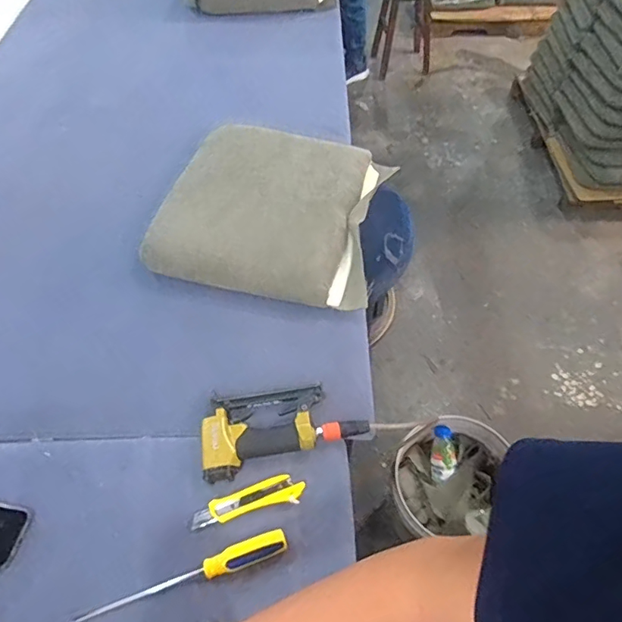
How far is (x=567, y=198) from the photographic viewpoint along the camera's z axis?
7.337 feet

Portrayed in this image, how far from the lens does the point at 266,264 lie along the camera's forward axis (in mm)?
893

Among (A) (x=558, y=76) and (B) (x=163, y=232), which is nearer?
(B) (x=163, y=232)

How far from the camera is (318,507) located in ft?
2.331

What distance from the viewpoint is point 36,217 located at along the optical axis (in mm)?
1091

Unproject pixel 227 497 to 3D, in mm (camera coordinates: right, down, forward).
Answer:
(-123, 276, 715)

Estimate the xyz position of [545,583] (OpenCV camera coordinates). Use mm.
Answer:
(116, 135, 240)

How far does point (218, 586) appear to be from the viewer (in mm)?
657

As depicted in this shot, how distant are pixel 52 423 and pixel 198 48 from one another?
1.157 m

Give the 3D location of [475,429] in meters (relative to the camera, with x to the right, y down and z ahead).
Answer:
(0.435, 0.313, 1.279)

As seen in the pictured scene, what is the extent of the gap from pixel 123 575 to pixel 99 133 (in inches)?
40.25

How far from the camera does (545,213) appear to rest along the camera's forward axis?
222.9 cm

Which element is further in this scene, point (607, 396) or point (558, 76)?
point (558, 76)

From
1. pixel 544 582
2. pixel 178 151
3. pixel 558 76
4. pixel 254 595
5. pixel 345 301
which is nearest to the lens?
pixel 544 582

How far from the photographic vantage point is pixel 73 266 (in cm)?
100.1

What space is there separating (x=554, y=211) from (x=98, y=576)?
226.6cm

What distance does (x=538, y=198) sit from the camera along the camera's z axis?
2.265m

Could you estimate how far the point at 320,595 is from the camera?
322 millimetres

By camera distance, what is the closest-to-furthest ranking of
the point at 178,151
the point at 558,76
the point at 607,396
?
the point at 178,151 → the point at 607,396 → the point at 558,76

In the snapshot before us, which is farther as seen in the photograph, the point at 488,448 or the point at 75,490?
the point at 488,448

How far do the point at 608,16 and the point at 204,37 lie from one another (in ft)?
5.054

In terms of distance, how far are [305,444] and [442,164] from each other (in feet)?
6.831

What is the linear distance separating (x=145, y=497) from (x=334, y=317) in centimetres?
42.6
